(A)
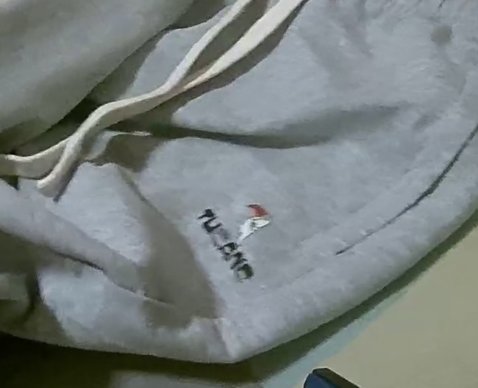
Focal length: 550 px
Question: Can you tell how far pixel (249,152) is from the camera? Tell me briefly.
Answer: Roughly 11.3 inches from the viewpoint.

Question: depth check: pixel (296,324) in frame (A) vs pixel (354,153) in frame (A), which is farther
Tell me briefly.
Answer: Pixel (354,153) in frame (A).

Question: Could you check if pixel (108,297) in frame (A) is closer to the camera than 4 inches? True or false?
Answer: false

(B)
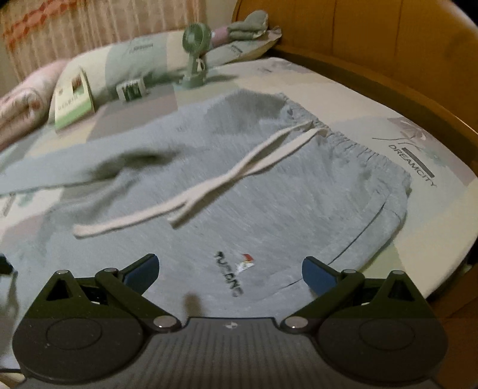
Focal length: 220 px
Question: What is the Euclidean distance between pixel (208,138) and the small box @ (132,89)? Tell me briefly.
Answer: About 18.7 inches, straight-line.

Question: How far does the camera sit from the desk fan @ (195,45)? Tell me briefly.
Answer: Close to 20.2 inches.

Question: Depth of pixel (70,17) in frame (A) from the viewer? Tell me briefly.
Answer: Somewhere near 11.8 inches.

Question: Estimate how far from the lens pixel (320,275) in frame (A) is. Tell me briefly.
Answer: Pixel (320,275) in frame (A) sits about 9.1 inches away.

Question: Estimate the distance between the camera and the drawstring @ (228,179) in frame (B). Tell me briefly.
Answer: I'd estimate 10.2 inches.

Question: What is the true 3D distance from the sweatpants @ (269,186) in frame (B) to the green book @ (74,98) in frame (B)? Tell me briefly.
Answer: Best guess: 31.5 inches.

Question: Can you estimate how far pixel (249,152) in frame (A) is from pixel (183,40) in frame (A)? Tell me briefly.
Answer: Looks like 3.4 inches.

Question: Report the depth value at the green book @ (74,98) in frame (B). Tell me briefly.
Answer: Depth: 23.4 inches.

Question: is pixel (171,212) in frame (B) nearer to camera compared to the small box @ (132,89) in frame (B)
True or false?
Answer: true

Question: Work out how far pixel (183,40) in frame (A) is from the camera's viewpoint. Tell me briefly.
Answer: Roughly 12.6 inches from the viewpoint.

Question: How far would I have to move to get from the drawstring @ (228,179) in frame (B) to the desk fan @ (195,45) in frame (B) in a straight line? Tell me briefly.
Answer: I'd say 20.0 inches.

